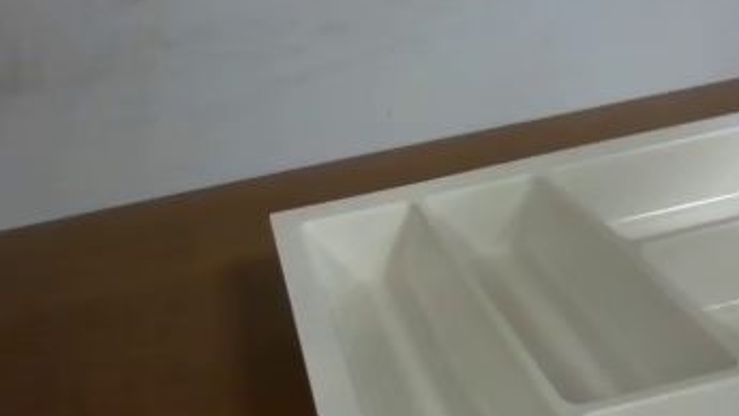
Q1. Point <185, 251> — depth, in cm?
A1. Roughly 51.4 cm from the viewpoint.

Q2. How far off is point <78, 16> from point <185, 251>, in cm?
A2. It comes to 20.2 cm.

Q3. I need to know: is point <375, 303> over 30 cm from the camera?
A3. yes

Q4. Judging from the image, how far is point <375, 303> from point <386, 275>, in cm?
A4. 2.4 cm

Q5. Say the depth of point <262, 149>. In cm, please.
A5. Estimated at 61.3 cm.

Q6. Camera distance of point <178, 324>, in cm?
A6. Close to 43.2 cm.

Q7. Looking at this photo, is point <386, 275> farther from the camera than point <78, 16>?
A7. no

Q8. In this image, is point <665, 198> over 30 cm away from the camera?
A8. yes

